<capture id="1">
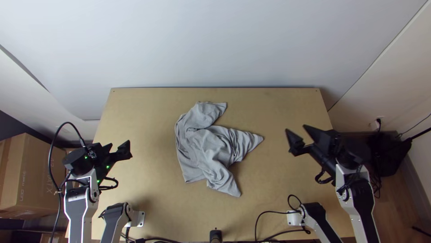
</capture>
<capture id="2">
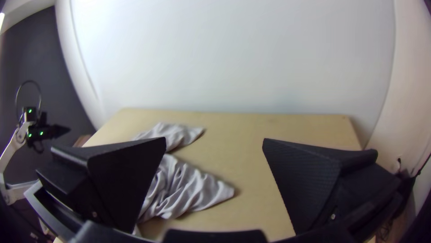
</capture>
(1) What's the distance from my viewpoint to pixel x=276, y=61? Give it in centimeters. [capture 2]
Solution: around 48.5 cm
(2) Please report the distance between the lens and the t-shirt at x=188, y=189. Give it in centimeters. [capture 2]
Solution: around 33.3 cm
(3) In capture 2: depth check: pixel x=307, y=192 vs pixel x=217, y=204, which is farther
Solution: pixel x=217, y=204
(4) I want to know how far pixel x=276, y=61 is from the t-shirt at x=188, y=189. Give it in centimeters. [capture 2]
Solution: around 47.4 cm
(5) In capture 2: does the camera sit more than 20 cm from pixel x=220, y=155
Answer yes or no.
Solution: yes
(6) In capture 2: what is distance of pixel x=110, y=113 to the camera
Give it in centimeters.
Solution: around 105.0 cm
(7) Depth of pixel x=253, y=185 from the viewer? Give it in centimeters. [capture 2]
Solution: around 33.0 cm
